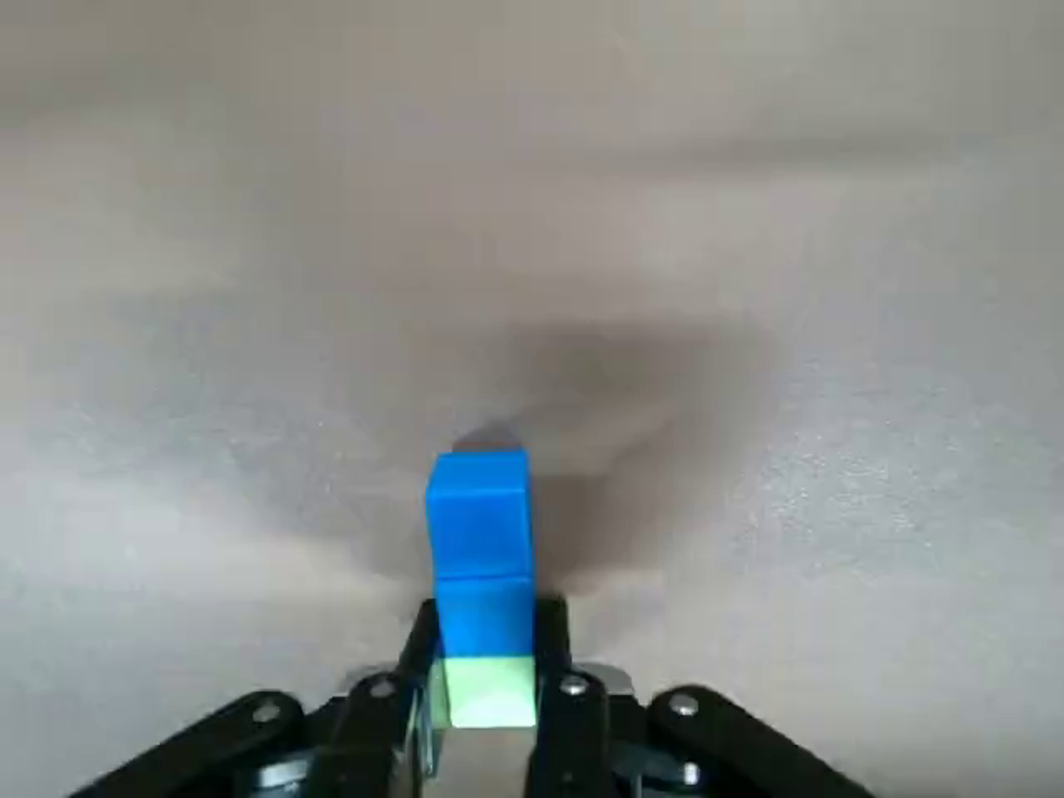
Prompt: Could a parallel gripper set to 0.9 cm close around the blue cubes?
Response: no

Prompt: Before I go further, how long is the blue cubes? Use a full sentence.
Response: The longest visible dimension of the blue cubes is 5.7 cm.

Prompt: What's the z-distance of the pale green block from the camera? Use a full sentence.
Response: As far as I can tell, the pale green block is 13.2 cm from the camera.

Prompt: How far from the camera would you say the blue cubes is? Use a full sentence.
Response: Along the camera's viewing axis, the blue cubes are 12.2 cm out.

